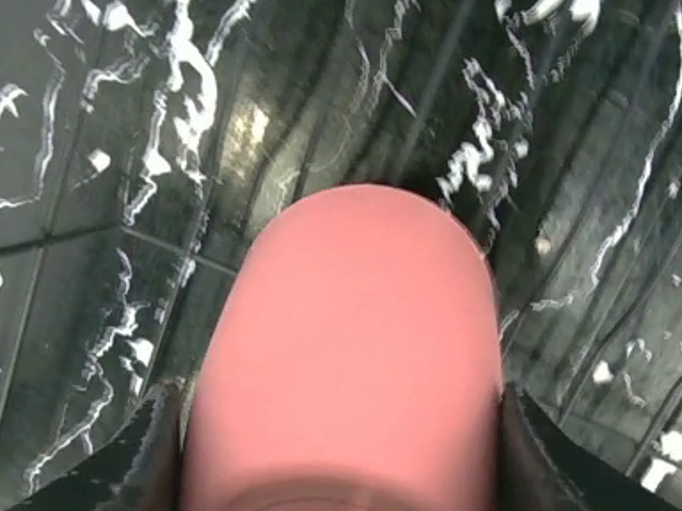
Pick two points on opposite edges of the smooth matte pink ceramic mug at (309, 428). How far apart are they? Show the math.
Actual size: about 5.3 cm
Edge pixels: (190, 419), (495, 443)
Size in the image = sqrt((495 - 190)^2 + (443 - 419)^2) = 306 px
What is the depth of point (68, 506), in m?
0.083
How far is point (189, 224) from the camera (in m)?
0.245
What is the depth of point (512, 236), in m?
0.229
